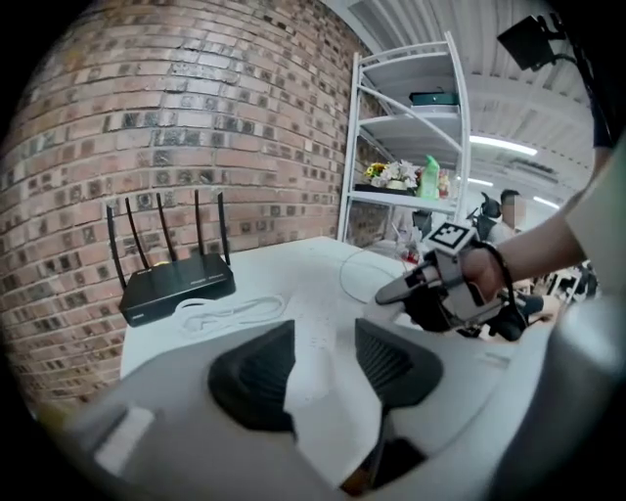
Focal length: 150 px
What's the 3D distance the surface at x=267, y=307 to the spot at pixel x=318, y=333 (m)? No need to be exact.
0.11
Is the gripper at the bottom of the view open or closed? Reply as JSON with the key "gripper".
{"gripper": "open"}
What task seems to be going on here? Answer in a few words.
Handling a router and white cable
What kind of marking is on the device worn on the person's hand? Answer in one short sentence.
It has a black and white square marker on it.
